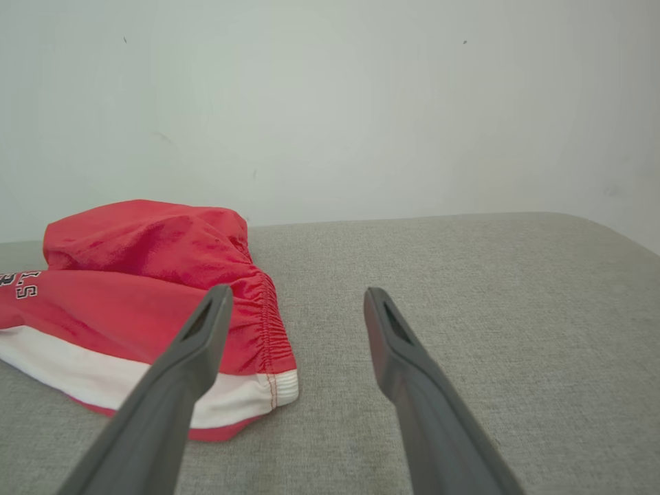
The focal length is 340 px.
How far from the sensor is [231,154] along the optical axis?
0.646 m

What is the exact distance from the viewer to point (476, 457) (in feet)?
0.200

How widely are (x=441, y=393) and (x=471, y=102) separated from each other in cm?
67.8

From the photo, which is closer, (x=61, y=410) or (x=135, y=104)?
(x=61, y=410)

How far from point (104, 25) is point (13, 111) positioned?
0.247 metres

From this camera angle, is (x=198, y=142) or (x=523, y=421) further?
(x=198, y=142)

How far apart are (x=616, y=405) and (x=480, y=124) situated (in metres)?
0.576

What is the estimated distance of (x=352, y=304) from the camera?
26.1cm

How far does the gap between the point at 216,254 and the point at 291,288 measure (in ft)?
0.276

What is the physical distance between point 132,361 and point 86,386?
0.030 metres

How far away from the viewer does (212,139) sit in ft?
2.081

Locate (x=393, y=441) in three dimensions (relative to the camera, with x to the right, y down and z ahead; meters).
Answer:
(0.032, 0.098, 0.166)

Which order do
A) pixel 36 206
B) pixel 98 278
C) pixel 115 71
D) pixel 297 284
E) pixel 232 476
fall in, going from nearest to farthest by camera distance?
pixel 232 476 < pixel 98 278 < pixel 297 284 < pixel 115 71 < pixel 36 206

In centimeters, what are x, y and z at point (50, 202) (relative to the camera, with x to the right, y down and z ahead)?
(-58.3, -9.6, 65.9)

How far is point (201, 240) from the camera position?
0.218m

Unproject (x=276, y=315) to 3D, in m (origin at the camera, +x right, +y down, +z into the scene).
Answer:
(-0.032, 0.039, 0.193)

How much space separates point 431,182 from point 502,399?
0.560 m

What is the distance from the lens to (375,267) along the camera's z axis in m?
0.313

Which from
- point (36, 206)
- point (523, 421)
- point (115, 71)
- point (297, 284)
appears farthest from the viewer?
point (36, 206)

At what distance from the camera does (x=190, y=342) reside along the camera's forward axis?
3.10 inches

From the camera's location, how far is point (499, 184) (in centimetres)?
71.2

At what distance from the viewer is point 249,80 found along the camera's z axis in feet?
1.973

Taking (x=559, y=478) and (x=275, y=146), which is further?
(x=275, y=146)
